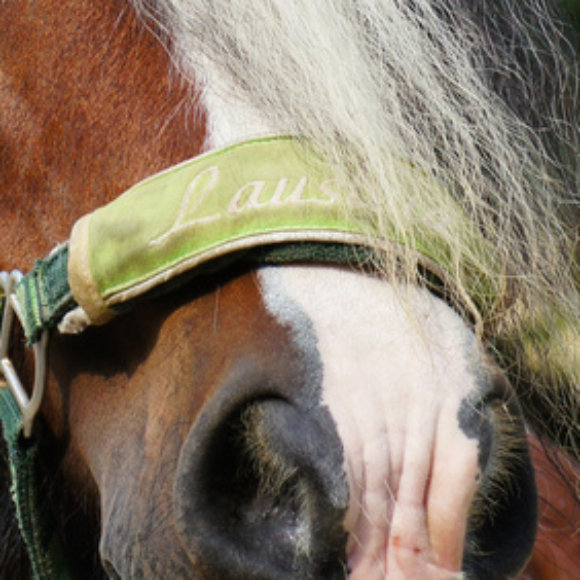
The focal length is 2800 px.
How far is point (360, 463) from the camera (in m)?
0.96
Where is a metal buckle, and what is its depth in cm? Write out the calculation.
Pixel: (1, 352)
Edges: (7, 270), (27, 437)
Size in pixels = √((27 - 7)² + (437 - 270)²) = 168 px
True size ≈ 6.5 cm
Depth = focal length · true size / size in pixels = 2800 · 6.5 / 168 = 108.3 cm
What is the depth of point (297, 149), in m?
1.02
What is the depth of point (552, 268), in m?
1.05
